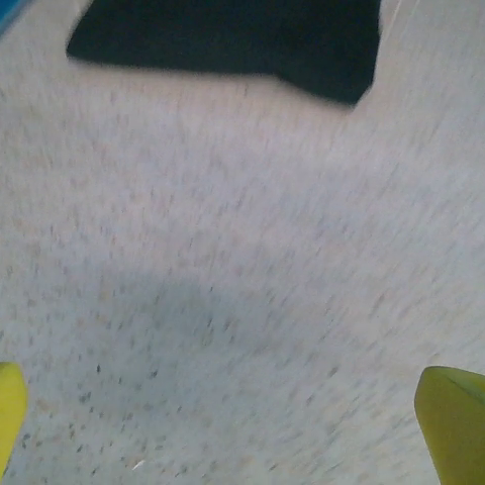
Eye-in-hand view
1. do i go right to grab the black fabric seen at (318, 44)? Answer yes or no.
yes
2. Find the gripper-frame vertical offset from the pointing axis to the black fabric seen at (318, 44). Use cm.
up 7.1 cm
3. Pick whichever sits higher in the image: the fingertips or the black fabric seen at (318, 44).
the black fabric seen at (318, 44)
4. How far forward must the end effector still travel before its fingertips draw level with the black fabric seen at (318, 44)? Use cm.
27.3 cm
